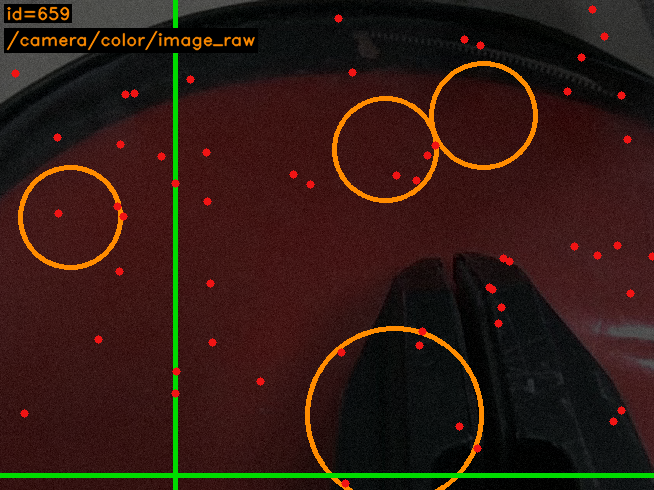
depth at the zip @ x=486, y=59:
14 cm
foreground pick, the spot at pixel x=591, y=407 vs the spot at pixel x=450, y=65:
the spot at pixel x=591, y=407
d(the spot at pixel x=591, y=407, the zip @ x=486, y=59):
9 cm
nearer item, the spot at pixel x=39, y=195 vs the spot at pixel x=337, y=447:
the spot at pixel x=337, y=447
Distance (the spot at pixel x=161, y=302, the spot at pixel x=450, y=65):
8 cm
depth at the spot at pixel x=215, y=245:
11 cm
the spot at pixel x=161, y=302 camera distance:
11 cm
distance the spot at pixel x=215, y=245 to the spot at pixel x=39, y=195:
4 cm
